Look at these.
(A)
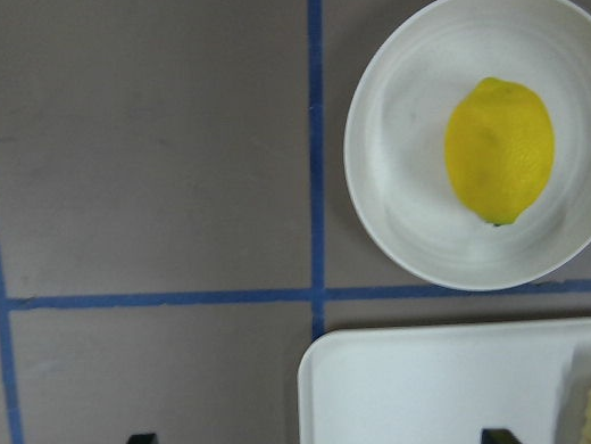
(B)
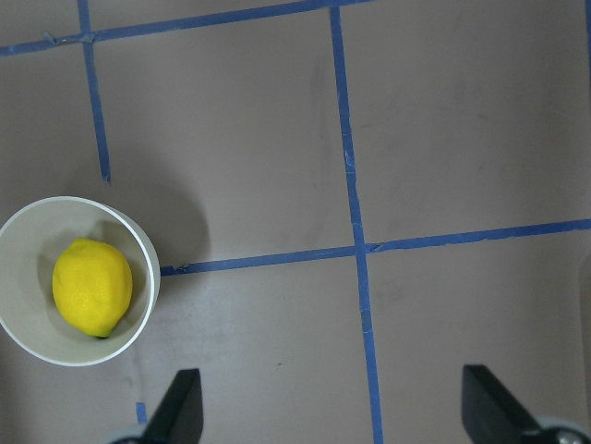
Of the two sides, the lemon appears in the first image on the right.
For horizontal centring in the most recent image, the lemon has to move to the right.
